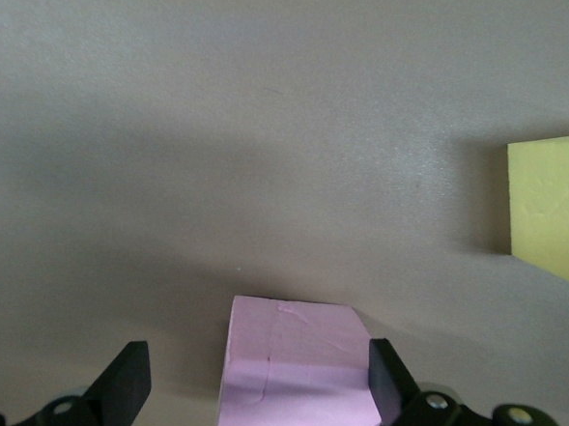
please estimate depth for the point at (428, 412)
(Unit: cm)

9.9 centimeters.

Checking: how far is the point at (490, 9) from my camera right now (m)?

0.178 meters.

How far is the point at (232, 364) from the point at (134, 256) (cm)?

8.8 centimeters.

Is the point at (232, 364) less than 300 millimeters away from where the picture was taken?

Yes.

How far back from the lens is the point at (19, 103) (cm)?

18.4 centimeters.

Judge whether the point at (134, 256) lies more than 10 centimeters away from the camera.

Yes.

